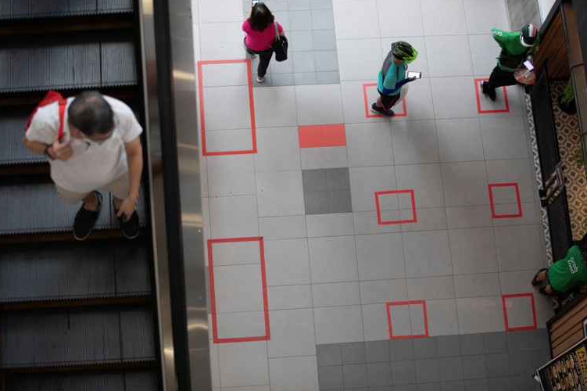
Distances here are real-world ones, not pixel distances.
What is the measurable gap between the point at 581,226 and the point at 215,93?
13.8ft

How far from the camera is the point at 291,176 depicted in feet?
22.8

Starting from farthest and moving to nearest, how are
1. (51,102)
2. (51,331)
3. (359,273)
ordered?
(359,273) > (51,331) > (51,102)

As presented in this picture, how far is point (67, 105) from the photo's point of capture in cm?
312

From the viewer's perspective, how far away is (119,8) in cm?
437

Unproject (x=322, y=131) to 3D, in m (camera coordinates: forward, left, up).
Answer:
(7.05, -0.32, 0.72)

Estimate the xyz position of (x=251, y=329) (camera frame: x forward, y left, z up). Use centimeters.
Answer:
(660, 44, -141)

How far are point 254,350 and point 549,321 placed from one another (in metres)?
3.13

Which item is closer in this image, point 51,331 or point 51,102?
point 51,102

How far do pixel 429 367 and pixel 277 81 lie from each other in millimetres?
3541

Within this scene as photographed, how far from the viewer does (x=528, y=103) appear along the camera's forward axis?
7.20 meters

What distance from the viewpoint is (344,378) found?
658 centimetres

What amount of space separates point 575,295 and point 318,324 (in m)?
2.74

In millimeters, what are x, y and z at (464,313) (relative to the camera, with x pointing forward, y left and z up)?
(6730, -1838, -1271)

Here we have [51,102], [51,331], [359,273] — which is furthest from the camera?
[359,273]

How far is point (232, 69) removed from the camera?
23.4 feet

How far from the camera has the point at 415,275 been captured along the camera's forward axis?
6.79m

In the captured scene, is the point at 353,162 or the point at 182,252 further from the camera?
the point at 353,162

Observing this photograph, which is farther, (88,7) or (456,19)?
(456,19)

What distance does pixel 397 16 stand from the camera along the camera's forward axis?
291 inches

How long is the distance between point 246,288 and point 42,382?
2693 mm

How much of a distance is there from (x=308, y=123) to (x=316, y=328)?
226cm

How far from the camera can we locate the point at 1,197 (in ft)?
14.1
